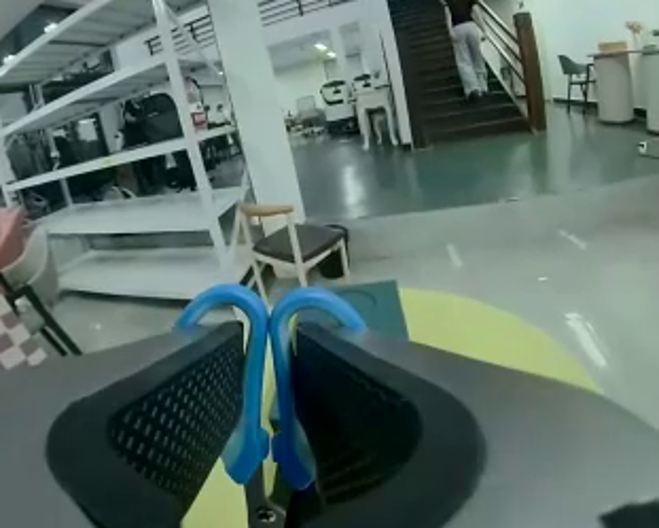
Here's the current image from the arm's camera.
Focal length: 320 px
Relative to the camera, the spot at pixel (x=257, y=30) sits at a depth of 1.42 m.
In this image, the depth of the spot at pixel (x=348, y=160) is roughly 3.35 m.
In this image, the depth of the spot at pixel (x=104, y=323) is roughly 1.83 m.
